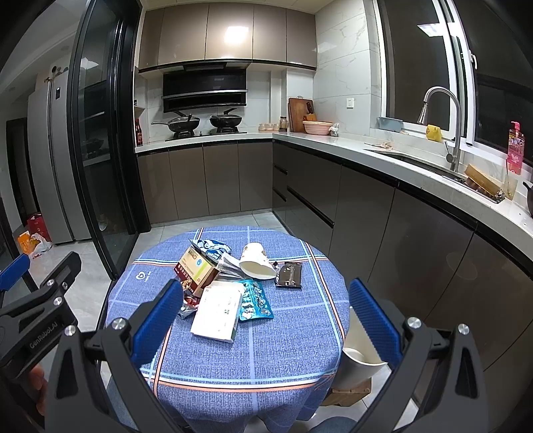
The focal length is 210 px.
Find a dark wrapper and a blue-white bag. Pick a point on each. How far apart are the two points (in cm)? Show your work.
Dark wrapper: at (289, 274), depth ~ 45.1 cm
Blue-white bag: at (209, 248), depth ~ 47.0 cm
Difference across the image ~ 19.5 cm
Depth difference = 47.0 - 45.1 = 1.9 cm
Straight-line distance = sqrt(difference across the image**2 + depth difference**2) = sqrt(19.5**2 + 1.9**2) = 19.6 cm
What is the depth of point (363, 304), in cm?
9.0
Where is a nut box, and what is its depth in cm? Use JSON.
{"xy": [197, 268], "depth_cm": 40.2}
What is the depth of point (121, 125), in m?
1.221
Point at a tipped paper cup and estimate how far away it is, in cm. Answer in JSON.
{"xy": [254, 261], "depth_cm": 42.3}
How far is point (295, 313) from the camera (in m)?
0.354
